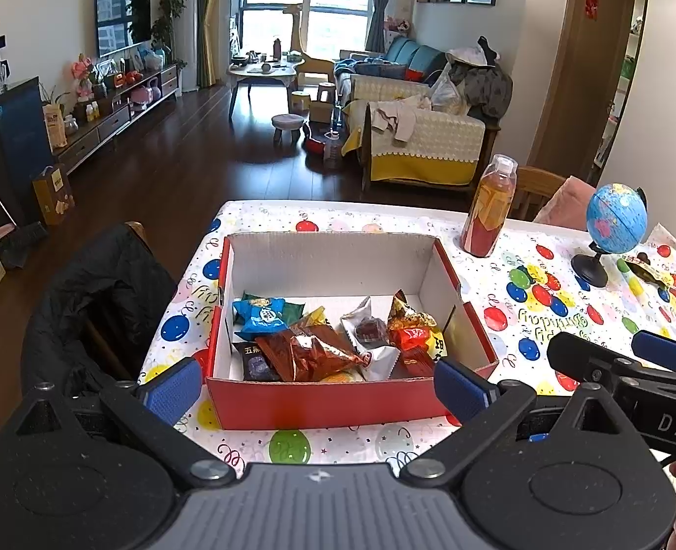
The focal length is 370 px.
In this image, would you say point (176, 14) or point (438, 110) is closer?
point (438, 110)

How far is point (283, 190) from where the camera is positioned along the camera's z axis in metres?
2.207

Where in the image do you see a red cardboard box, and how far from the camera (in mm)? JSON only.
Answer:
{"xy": [322, 405], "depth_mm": 327}

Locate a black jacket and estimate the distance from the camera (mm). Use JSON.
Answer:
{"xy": [96, 299], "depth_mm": 498}

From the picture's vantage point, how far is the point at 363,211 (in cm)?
71.1

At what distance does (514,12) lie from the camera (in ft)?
5.343

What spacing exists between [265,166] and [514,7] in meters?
2.005

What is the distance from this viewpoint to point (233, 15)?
3803 millimetres

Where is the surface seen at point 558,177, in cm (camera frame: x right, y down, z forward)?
(68.6, -29.8, 96.7)

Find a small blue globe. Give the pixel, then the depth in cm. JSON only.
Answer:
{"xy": [615, 223], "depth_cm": 52.7}

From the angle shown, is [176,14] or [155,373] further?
[176,14]

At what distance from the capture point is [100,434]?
0.246ft

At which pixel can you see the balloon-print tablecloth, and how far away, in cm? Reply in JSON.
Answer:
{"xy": [544, 299], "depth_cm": 57.2}

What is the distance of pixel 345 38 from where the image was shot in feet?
13.572

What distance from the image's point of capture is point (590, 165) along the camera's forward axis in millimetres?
2315

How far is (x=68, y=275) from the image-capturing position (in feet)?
1.474

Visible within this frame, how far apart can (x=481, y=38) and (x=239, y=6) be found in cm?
350.9

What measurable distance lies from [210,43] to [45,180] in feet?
10.724

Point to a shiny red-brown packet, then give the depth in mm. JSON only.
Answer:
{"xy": [310, 351], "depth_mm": 374}

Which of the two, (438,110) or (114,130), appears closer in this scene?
(438,110)

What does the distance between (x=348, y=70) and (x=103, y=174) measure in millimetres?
2493

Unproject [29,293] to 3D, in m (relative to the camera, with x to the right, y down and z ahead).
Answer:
(-1.493, 0.095, 1.323)

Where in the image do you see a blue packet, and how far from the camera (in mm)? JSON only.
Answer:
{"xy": [261, 316], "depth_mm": 415}
